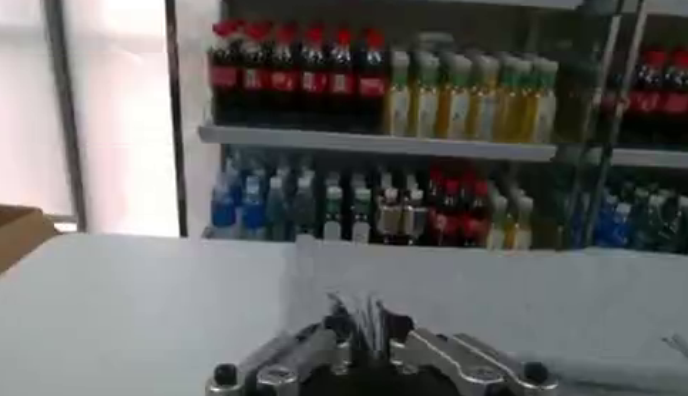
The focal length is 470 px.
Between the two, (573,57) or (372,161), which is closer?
(573,57)

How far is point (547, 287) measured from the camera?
0.377 m

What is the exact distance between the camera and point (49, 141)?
1.848 metres

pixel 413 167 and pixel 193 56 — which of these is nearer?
pixel 193 56

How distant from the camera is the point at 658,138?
48.32 inches

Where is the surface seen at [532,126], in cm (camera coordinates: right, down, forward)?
(47.1, -18.0, 118.6)

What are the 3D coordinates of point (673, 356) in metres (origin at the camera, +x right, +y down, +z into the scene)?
(0.213, 0.103, 0.302)

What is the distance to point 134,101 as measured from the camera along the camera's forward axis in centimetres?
180.5

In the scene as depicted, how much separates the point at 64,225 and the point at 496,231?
1727mm

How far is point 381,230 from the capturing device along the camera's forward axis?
1255 mm

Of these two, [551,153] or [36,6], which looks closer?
[551,153]

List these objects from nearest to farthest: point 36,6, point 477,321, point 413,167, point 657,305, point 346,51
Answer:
point 477,321
point 657,305
point 346,51
point 413,167
point 36,6

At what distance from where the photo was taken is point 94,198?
76.04 inches

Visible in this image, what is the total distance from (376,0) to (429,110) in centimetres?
43.0

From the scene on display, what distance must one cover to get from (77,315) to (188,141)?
0.919 meters

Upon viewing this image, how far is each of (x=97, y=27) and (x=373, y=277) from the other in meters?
1.767

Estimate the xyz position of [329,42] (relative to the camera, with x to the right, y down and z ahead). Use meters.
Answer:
(-0.035, -0.379, 1.152)

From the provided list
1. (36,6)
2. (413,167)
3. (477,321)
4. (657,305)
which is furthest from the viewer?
(36,6)

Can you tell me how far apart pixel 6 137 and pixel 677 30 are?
2394 millimetres

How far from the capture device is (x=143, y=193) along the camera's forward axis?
1.934 meters

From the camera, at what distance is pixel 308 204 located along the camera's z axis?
1.230m

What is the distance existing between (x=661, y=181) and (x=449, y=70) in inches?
30.55

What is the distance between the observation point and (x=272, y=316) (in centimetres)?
31.5
